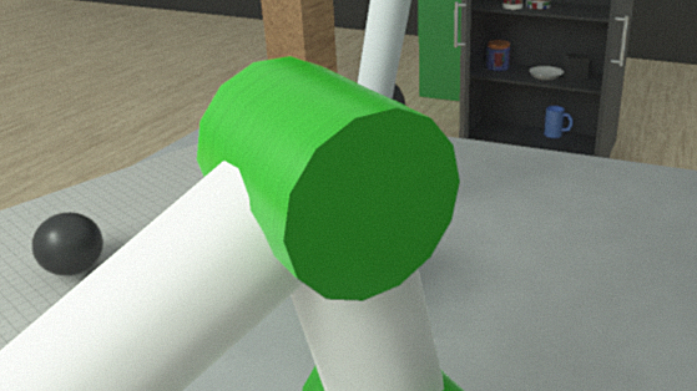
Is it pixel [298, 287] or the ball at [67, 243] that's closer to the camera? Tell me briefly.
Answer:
Pixel [298, 287] is closer.
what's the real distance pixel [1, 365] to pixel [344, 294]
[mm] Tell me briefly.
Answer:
About 129 millimetres.
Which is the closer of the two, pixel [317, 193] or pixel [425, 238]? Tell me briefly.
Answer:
It's pixel [317, 193].
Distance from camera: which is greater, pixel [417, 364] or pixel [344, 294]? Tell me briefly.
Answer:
Pixel [417, 364] is more distant.
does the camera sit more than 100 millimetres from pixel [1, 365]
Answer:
Yes.
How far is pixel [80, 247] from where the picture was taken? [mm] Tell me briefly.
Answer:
I'd estimate 724 millimetres.
